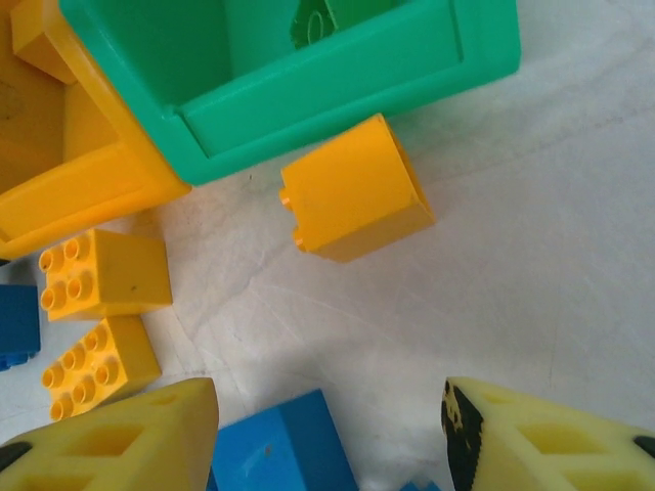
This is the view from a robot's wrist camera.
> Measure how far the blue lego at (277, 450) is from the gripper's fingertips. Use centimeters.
roughly 4.3 centimetres
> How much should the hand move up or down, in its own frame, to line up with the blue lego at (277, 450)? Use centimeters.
down 3.7 centimetres
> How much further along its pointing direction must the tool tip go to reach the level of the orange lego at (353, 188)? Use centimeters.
roughly 5.2 centimetres
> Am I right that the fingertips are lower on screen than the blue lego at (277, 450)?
no
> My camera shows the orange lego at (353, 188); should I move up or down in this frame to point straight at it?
up
